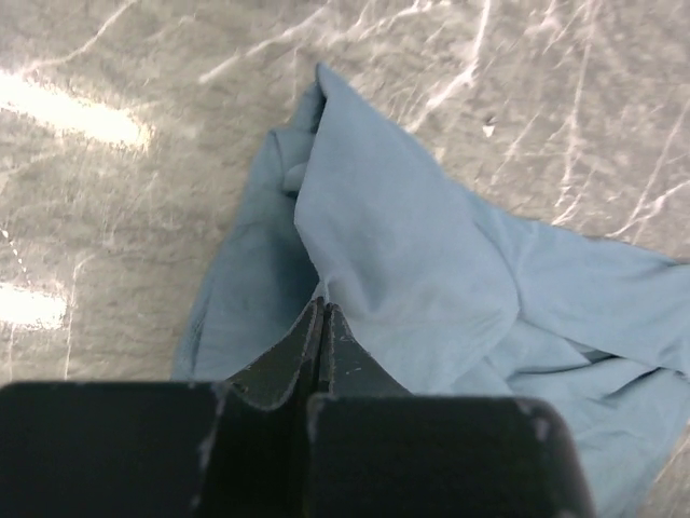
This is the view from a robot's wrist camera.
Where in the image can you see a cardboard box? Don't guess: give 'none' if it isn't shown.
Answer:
none
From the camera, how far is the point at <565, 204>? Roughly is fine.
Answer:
about 35 cm
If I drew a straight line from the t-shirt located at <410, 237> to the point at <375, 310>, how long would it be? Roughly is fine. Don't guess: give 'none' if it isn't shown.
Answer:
about 5 cm
